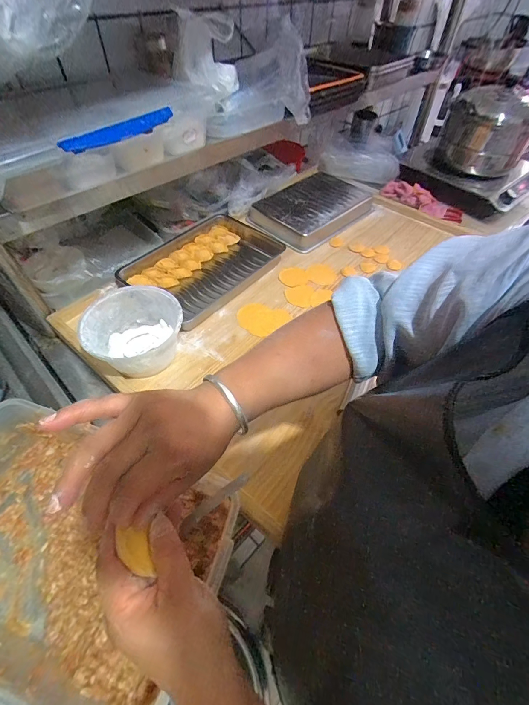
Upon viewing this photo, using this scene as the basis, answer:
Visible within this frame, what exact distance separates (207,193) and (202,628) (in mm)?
910

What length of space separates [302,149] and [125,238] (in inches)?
27.21

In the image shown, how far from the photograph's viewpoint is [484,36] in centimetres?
139.2

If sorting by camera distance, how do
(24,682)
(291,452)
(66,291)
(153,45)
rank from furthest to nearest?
(153,45), (66,291), (291,452), (24,682)

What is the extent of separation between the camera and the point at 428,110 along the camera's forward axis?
4.528 ft

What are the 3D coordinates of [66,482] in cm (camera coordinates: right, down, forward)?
(-12.4, 8.2, 20.0)

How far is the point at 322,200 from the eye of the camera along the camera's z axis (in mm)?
917

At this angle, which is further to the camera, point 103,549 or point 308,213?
point 308,213

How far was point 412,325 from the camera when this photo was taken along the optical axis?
0.868ft

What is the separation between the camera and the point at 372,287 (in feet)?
0.996

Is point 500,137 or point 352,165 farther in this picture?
point 352,165

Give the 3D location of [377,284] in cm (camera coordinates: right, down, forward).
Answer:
(10.7, -6.4, 30.2)

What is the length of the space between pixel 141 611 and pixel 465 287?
304 millimetres

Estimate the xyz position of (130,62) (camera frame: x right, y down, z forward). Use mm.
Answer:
(-323, -699, 769)

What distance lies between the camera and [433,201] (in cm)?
102.6

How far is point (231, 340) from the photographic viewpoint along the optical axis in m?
0.634

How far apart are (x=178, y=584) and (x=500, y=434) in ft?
0.711

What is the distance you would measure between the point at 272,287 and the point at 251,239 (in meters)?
0.176

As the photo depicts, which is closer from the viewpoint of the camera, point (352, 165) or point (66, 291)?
point (66, 291)

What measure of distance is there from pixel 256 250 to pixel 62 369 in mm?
512

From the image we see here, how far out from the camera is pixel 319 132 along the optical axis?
98.8 cm

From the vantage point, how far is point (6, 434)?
45.8 centimetres

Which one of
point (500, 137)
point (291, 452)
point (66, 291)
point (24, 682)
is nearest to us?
point (24, 682)
